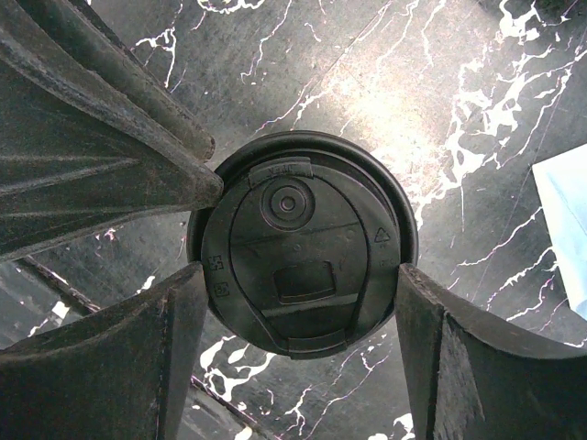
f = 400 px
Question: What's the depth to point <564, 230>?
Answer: The depth of point <564, 230> is 253 millimeters.

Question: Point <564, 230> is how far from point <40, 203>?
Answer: Between point <40, 203> and point <564, 230>, the distance is 287 millimeters.

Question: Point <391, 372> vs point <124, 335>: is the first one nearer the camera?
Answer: nope

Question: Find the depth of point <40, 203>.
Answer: From the viewpoint of this photo, point <40, 203> is 117 millimeters away.

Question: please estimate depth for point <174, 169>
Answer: Relative to the camera, point <174, 169> sits at a depth of 125 millimeters.

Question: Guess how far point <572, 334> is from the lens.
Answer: The camera is separated from point <572, 334> by 270 millimeters.

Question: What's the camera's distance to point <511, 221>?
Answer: The estimated depth of point <511, 221> from the camera is 254 millimeters.

